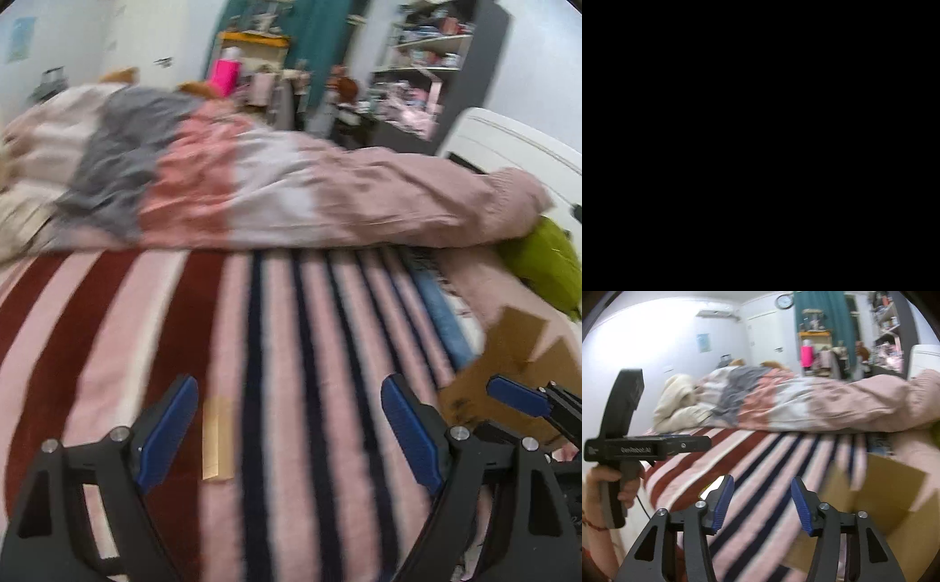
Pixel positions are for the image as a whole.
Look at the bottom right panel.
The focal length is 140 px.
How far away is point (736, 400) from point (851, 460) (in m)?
0.564

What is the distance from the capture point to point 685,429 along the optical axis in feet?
2.307

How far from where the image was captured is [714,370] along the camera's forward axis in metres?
2.341

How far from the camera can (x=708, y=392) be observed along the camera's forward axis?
2.357 feet

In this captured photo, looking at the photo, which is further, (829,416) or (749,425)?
(749,425)

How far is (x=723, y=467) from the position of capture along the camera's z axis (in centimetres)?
42.6

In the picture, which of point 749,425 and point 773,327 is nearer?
point 749,425

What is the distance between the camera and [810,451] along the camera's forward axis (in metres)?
0.441

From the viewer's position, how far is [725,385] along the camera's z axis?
718 millimetres

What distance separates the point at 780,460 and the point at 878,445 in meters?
0.403

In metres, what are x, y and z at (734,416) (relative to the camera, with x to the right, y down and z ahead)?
(-0.122, -0.129, 0.629)

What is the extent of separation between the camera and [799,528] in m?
0.240

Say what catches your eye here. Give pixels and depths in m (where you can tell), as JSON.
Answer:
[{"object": "box", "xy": [880, 493]}, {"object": "rumpled duvet", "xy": [805, 403], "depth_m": 0.497}]

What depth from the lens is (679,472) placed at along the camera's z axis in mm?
422

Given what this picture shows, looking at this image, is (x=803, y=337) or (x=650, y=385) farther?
(x=803, y=337)

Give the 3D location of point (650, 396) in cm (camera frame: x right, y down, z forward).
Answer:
(-165.2, -71.9, 150.8)

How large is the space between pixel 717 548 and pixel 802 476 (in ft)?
0.927

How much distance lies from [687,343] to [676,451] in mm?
2635
